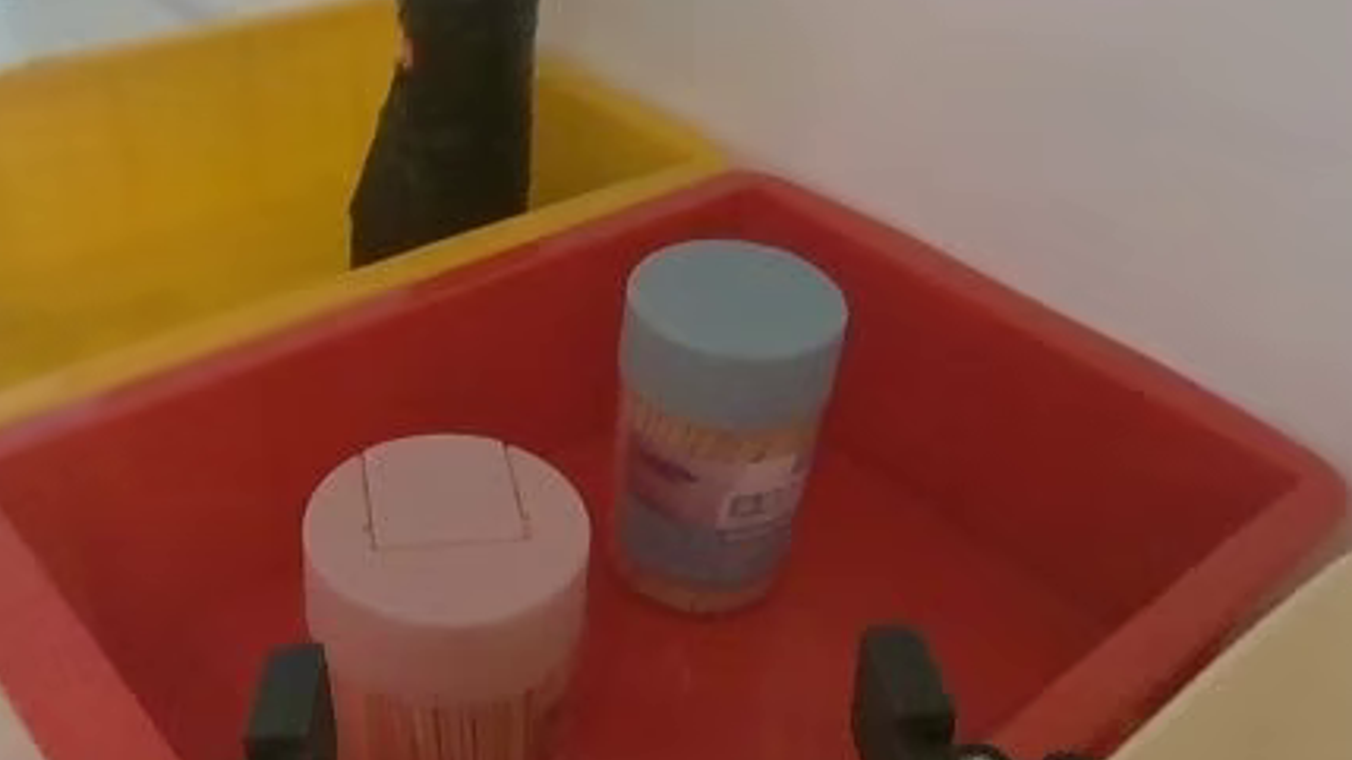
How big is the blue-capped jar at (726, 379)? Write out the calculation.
Actual span ≈ 8.9 cm
Edges: (696, 611), (745, 242)
Span in pixels = √((745 - 696)² + (611 - 242)²) = 372 px
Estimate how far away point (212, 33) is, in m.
0.414
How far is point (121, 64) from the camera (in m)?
0.396
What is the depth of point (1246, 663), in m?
0.211
